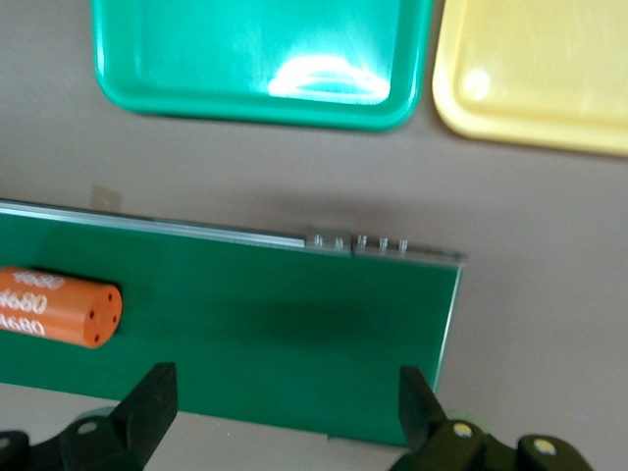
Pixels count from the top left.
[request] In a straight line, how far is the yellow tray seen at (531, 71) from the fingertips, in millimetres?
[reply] 283 mm.
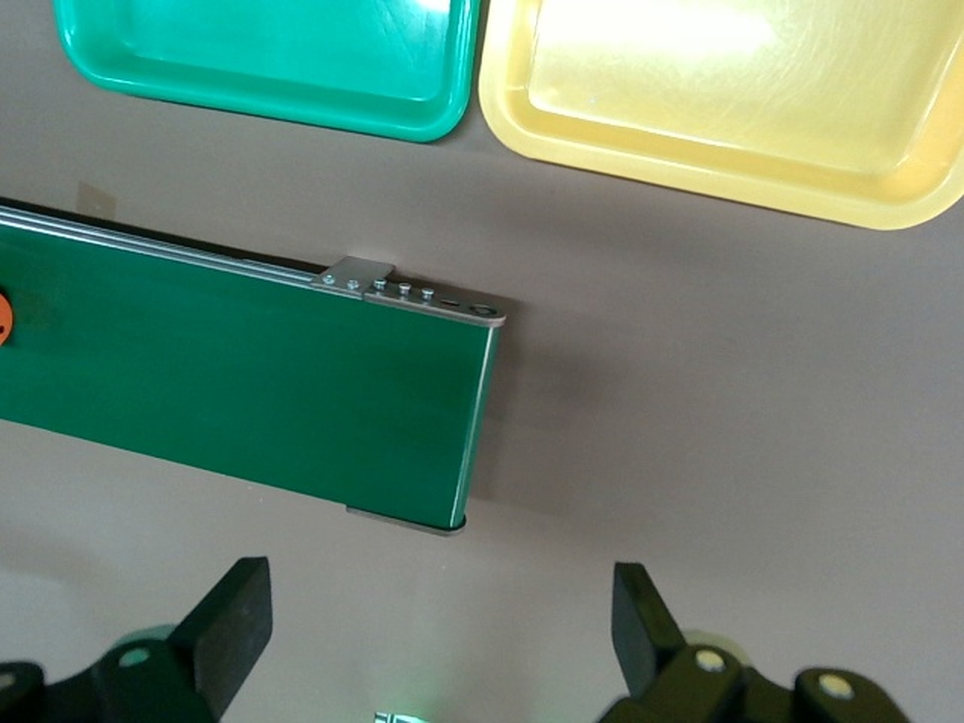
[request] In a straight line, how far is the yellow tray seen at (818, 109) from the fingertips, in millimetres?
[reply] 321 mm.
